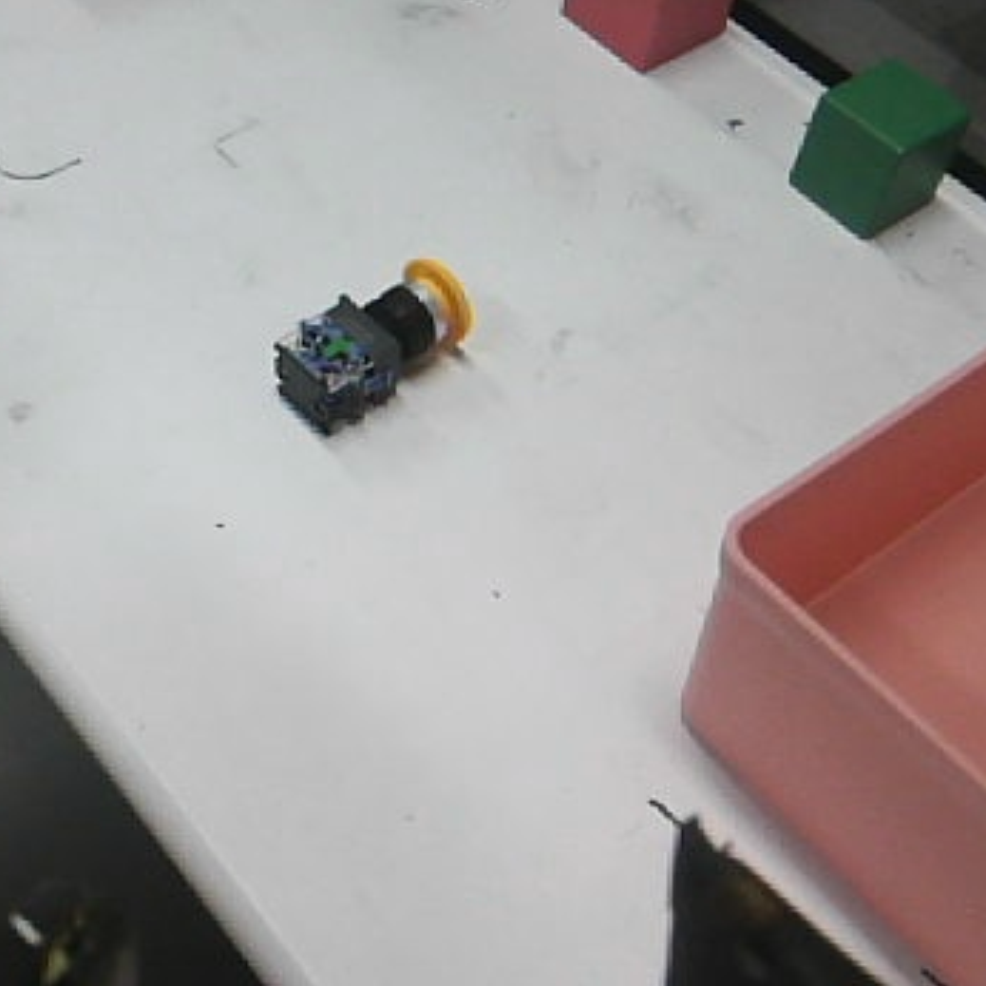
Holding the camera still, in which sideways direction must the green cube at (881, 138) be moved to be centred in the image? Left
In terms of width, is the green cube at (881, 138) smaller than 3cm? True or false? False
